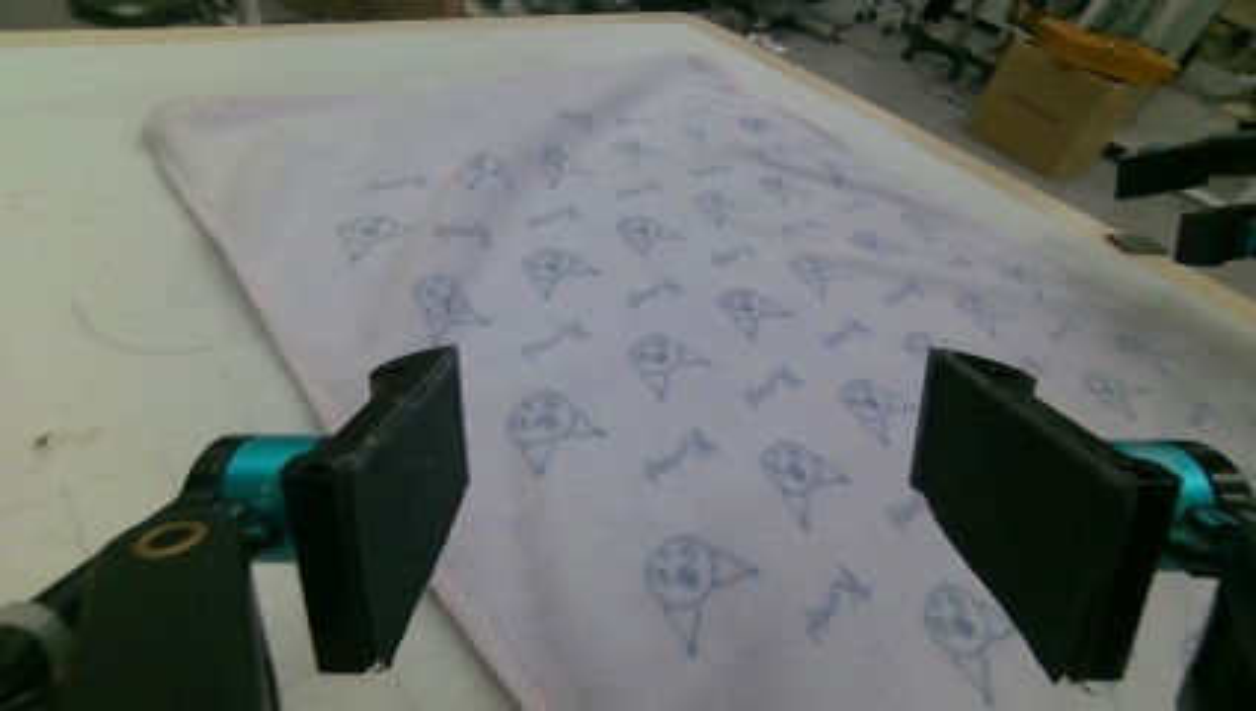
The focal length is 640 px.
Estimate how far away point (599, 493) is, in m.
0.180
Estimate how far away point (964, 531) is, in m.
0.088
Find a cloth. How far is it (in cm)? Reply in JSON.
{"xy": [691, 282], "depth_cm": 26.6}
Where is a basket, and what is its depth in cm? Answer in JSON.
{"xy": [1109, 54], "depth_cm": 217.7}
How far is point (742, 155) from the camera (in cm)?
37.5
